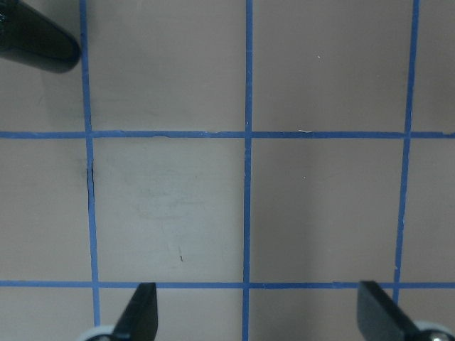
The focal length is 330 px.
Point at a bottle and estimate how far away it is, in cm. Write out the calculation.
Location: (32, 40)
Edge pixels: (29, 64), (43, 15)
Apparent size = √((43 − 29)² + (64 − 15)²) = 51 px
Physical size ≈ 6.3 cm
Depth = focal length × physical size ÷ apparent size = 330 × 6.3 ÷ 51 = 40.8 cm
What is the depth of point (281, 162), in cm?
50.2
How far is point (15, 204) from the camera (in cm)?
51.0
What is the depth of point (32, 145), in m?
0.499
